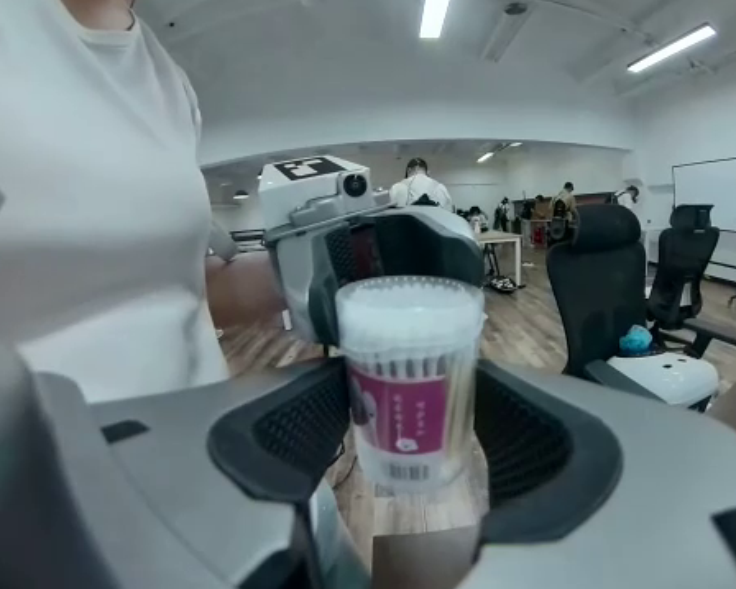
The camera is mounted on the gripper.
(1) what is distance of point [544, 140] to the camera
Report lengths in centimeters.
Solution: 264.8 cm.
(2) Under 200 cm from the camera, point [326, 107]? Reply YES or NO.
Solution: NO.
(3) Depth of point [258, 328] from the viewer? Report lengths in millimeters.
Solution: 2806 mm.
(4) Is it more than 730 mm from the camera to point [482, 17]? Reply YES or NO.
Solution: YES.
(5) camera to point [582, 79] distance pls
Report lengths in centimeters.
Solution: 202.5 cm.
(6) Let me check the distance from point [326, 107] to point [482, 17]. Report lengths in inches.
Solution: 95.9 in.
